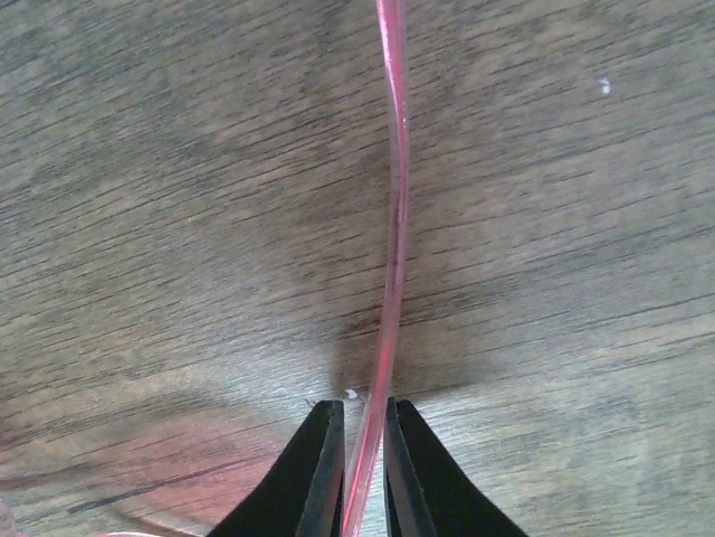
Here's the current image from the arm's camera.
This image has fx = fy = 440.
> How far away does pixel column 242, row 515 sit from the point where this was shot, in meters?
~0.05 meters
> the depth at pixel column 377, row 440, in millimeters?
~108 millimeters
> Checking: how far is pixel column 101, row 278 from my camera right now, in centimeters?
~10 centimeters
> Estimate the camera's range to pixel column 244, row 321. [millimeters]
~100 millimeters
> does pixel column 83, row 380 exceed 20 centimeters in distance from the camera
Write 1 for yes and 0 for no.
0
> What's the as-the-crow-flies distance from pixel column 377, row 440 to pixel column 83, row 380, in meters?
~0.07 meters
